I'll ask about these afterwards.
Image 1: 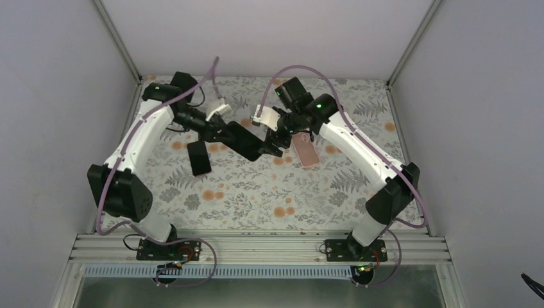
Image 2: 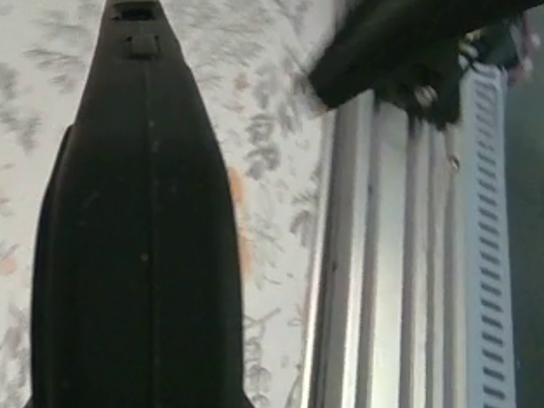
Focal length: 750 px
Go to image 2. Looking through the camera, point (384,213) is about 50.3 cm away.
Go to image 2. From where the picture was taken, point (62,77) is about 40.0 cm away.
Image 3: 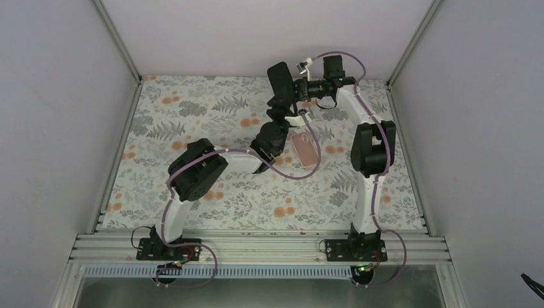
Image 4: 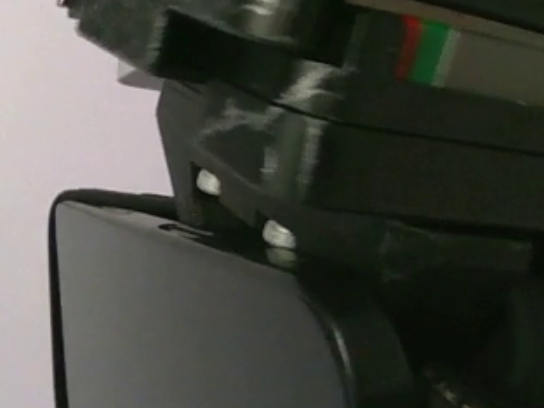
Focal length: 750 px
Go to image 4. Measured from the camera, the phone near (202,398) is 11.8 cm away.
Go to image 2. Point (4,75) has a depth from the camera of 37.9 cm.
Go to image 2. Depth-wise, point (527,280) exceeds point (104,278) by 48.7 cm.
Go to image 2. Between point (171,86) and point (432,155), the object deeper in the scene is point (432,155).
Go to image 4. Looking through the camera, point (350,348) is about 8.3 cm away.
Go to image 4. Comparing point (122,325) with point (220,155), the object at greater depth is point (122,325).
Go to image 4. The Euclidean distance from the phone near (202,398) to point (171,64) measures 5.6 cm.
